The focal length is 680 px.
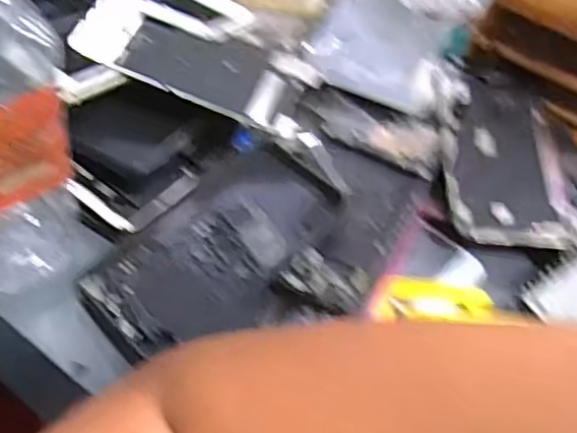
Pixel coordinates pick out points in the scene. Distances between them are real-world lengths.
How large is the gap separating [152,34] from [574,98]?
10.72 inches

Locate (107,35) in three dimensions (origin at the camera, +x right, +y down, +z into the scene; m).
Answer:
(-0.110, -0.110, 0.401)

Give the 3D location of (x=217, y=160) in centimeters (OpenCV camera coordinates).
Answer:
(-4.2, -3.4, 40.6)

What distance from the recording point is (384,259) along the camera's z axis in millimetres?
382

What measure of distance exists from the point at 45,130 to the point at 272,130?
146 millimetres

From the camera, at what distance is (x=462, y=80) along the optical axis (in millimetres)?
467

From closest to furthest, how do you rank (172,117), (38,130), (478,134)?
(38,130) < (172,117) < (478,134)

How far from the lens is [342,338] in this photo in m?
0.219

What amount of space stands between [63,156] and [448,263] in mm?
230

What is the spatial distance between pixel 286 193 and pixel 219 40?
0.116 metres

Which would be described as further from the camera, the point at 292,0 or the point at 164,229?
the point at 292,0

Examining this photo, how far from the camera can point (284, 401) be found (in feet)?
0.712

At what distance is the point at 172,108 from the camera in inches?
15.75

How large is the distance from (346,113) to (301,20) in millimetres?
101

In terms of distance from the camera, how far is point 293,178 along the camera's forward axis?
0.398 meters

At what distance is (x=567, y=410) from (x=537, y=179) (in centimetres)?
25.2

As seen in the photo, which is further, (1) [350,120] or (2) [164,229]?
(1) [350,120]

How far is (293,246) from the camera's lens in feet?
1.223

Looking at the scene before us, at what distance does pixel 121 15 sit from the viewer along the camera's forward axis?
0.417 metres

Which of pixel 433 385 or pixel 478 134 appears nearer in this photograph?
pixel 433 385

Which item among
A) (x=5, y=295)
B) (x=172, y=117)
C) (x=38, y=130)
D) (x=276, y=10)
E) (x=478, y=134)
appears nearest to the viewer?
(x=38, y=130)

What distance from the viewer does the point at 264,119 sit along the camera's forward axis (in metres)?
0.394

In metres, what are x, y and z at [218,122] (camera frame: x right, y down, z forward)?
(-0.042, -0.056, 0.405)
